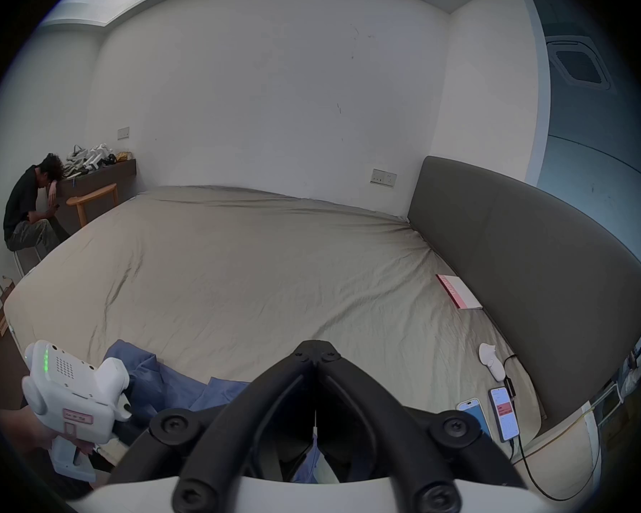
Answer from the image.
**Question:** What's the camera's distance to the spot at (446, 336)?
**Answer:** About 502 mm

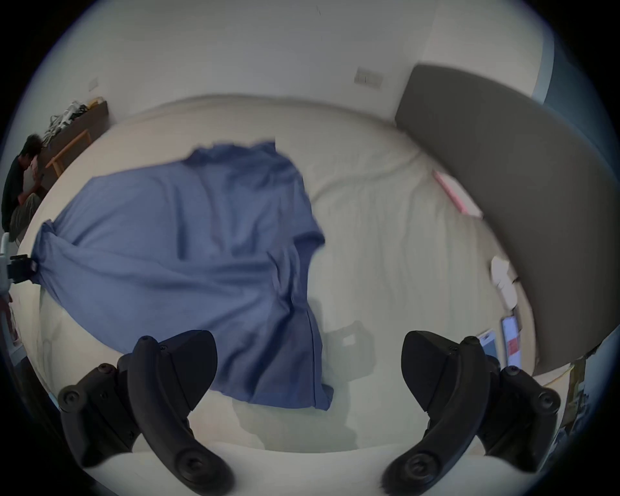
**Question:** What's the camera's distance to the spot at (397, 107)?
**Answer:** About 895 mm

